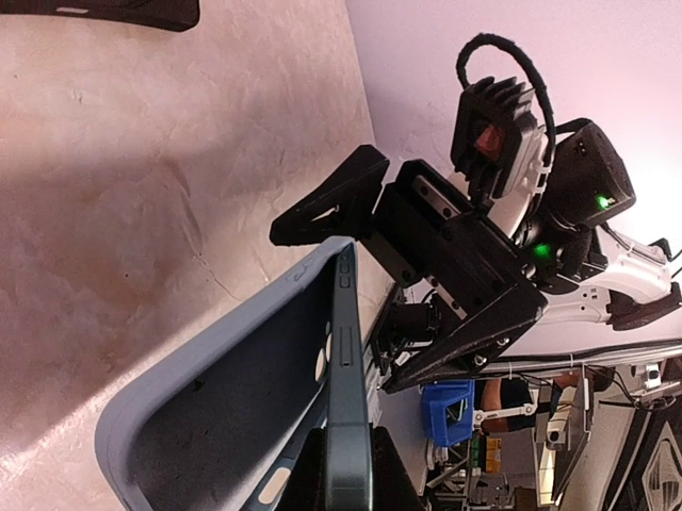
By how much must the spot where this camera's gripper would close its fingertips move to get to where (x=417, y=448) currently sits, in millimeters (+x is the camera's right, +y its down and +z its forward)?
(161, 368, 642)

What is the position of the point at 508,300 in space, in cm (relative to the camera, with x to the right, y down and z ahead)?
(7.9, 2.1, 16.6)

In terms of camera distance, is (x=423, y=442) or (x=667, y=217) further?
(x=423, y=442)

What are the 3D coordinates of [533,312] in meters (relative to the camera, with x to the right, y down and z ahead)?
(0.091, 0.027, 0.162)

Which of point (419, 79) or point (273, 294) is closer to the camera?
point (273, 294)

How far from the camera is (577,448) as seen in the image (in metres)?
0.624

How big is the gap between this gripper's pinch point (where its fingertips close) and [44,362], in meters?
0.123

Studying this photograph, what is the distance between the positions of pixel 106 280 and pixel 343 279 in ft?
0.364

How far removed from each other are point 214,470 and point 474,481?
411.1 cm

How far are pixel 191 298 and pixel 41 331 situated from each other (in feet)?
0.315

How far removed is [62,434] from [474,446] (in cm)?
424.8

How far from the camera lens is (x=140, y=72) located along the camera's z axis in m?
0.171

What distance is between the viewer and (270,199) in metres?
0.298

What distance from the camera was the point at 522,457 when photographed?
131.04 inches

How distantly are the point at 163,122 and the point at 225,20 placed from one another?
12.2 centimetres

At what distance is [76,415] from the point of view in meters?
0.123

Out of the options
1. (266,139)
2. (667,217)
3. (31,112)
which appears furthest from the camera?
(667,217)

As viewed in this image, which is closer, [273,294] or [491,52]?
[273,294]

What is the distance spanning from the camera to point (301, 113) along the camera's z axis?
0.363 meters

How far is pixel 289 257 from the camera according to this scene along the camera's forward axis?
318 mm

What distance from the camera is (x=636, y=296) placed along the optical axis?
0.341 metres

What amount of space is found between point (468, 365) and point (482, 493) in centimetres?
395.4

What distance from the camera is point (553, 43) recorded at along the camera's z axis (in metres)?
0.536

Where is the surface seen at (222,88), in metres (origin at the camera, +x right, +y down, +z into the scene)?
(-0.086, -0.120, 0.243)

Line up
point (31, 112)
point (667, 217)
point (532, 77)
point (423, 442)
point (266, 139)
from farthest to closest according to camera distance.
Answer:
point (423, 442)
point (667, 217)
point (266, 139)
point (532, 77)
point (31, 112)

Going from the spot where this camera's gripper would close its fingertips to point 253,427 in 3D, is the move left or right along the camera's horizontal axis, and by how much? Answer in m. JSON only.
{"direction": "left", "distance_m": 0.028}

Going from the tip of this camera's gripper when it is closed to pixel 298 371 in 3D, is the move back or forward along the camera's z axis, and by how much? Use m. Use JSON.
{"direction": "forward", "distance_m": 0.032}
